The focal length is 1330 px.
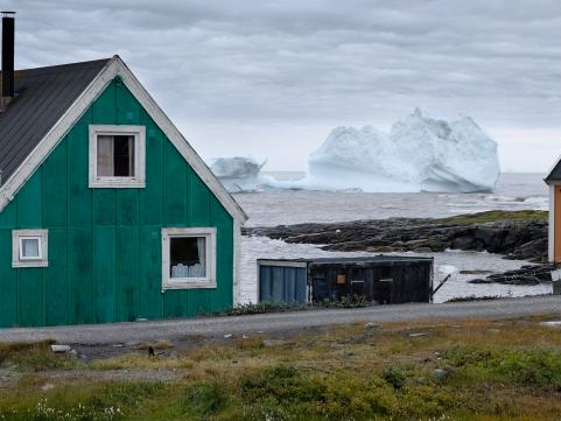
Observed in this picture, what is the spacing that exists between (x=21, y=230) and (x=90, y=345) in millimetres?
8033

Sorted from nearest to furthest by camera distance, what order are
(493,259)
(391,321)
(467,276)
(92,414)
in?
(92,414)
(391,321)
(467,276)
(493,259)

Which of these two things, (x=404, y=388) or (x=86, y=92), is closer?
(x=404, y=388)

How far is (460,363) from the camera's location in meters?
19.9

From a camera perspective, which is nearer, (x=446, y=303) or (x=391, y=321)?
(x=391, y=321)

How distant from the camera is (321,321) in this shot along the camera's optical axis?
2657cm

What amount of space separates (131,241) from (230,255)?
8.56 feet

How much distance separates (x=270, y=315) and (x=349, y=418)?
1160cm

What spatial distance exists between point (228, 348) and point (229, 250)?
34.8 ft

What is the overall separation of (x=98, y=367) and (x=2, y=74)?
57.6ft

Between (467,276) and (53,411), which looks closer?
(53,411)

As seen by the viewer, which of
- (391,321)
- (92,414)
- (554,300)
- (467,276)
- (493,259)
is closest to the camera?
(92,414)

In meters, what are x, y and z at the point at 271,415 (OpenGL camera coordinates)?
(-0.12, -2.61, -16.96)

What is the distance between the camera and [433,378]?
19038 mm

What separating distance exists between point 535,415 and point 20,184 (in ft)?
53.9

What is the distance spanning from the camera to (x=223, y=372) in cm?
1962

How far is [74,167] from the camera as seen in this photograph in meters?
31.4

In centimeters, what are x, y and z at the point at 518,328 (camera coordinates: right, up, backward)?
(440, -218, -2453)

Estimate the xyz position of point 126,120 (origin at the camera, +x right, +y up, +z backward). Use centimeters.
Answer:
(-366, 214, -3193)

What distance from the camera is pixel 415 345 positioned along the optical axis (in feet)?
73.0

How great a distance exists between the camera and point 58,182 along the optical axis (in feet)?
102

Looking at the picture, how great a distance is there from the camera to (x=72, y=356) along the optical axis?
2201cm

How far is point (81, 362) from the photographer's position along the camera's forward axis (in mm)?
21230
